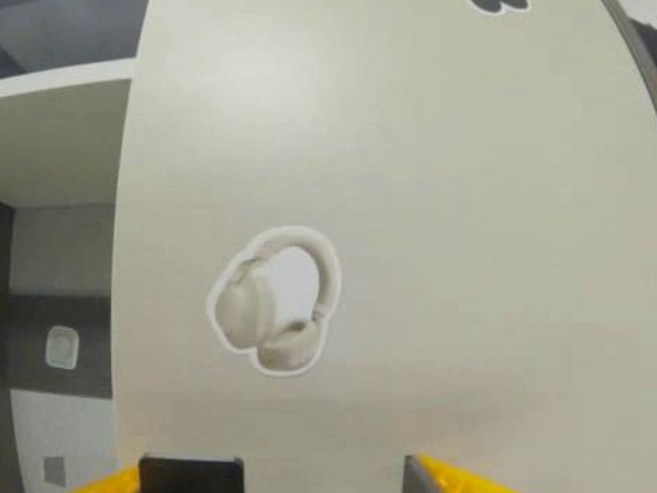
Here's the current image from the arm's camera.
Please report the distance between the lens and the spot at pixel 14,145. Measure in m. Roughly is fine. 0.30 metres
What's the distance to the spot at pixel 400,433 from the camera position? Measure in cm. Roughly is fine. 15 centimetres
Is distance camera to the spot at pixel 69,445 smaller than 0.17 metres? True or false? false
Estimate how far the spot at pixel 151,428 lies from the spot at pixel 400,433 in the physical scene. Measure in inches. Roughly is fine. 4 inches
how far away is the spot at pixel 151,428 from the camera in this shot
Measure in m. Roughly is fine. 0.14 metres
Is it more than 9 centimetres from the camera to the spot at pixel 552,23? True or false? true
